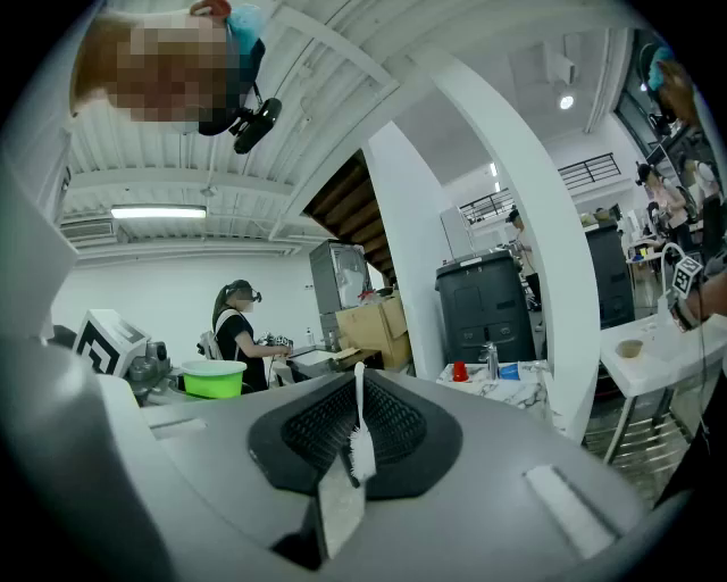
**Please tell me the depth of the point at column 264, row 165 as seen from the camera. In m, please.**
Roughly 1.539 m from the viewpoint.

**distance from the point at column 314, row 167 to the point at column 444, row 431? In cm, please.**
That's roughly 206.7 cm.

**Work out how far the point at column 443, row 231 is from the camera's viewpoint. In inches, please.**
The depth is 84.7 in.

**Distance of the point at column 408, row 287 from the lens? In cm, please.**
It's about 118.0 cm away.

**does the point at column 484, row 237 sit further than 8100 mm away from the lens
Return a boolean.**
false

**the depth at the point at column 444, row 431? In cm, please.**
Roughly 4.8 cm from the viewpoint.

